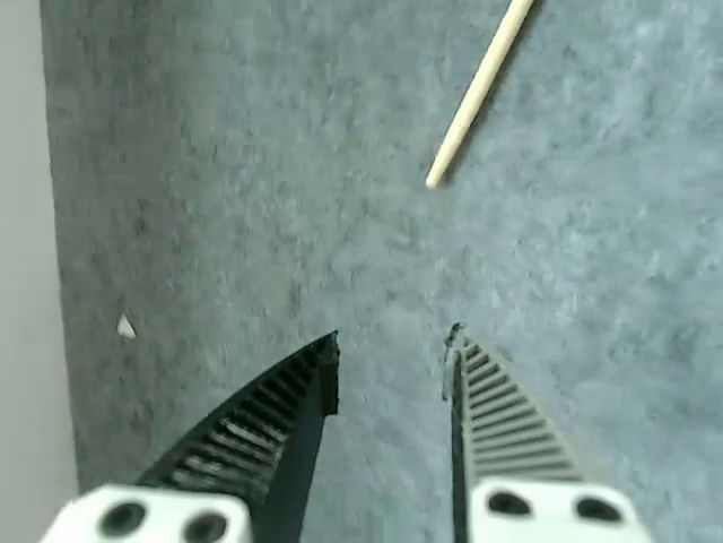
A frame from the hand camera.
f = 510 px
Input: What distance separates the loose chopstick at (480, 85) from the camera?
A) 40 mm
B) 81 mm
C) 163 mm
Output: C
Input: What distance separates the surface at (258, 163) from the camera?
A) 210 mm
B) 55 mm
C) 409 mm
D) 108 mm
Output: A
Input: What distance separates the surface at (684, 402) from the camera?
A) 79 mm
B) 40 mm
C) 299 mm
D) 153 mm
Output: D
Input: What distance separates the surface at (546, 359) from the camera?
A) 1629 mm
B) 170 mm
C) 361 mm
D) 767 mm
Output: B
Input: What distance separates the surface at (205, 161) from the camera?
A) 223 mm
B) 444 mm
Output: A
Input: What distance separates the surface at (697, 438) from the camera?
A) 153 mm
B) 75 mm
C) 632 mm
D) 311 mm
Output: A
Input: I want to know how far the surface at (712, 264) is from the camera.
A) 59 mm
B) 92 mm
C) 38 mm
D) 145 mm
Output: D
